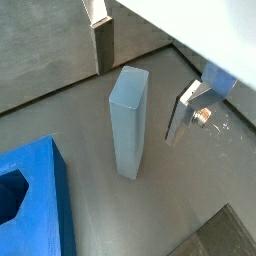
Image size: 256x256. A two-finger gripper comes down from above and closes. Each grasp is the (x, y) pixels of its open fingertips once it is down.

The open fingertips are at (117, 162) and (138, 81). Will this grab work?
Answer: Yes

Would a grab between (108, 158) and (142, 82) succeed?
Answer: Yes

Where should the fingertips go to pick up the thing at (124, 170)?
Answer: [[108, 108], [153, 123]]

